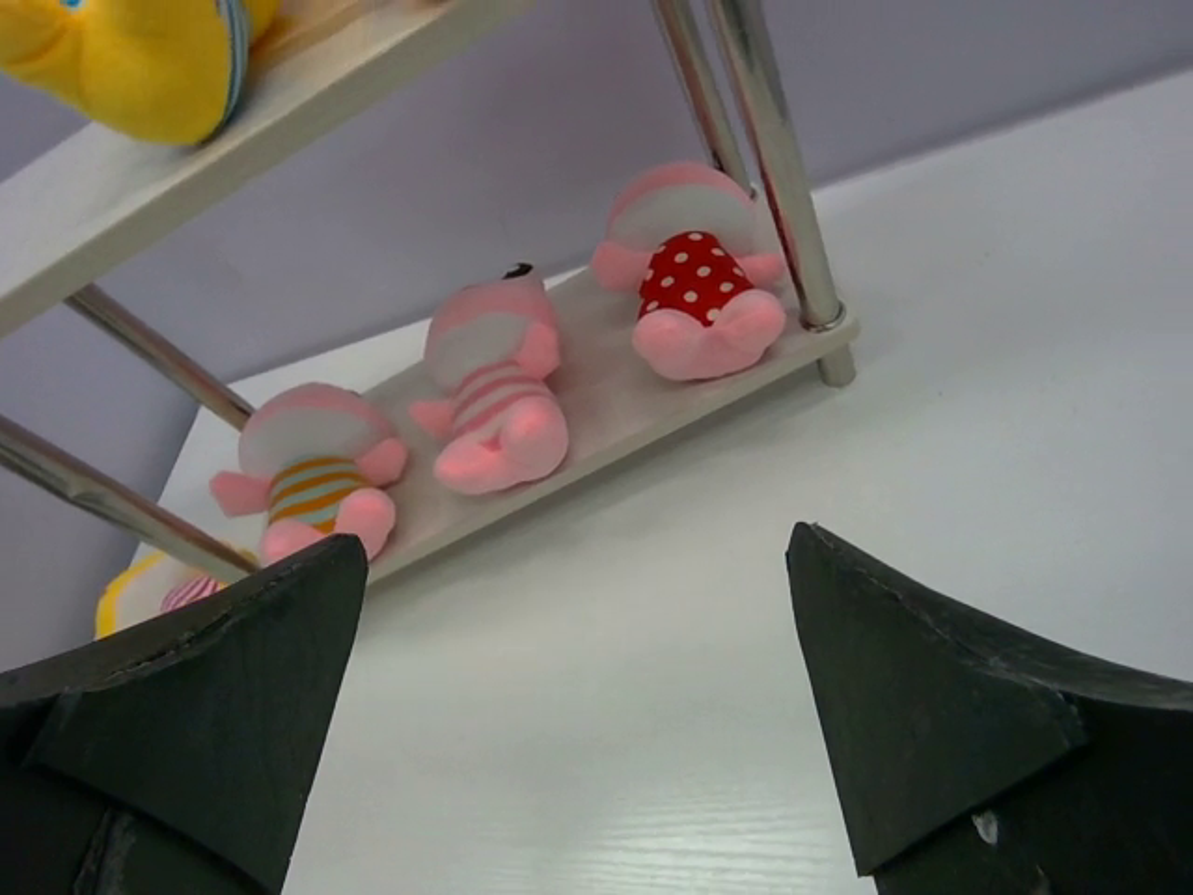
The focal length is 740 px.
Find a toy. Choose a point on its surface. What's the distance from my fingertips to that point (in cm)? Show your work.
Where the fingertips would meet: pixel (573, 548), depth ≈ 14.9 cm
Toy: pixel (681, 234), depth ≈ 49.4 cm
Ahead = object depth − fingertip depth = 49.4 − 14.9 = 34.5 cm
Right of the fingertips ≈ 6.0 cm
Down from the fingertips ≈ -16.6 cm
Straight-line distance = √(ahead² + right² + down²) = √(34.5² + 6.0² + (-16.6)²) = 38.8 cm
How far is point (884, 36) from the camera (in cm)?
56.6
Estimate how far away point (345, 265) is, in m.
0.77
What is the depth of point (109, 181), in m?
0.37
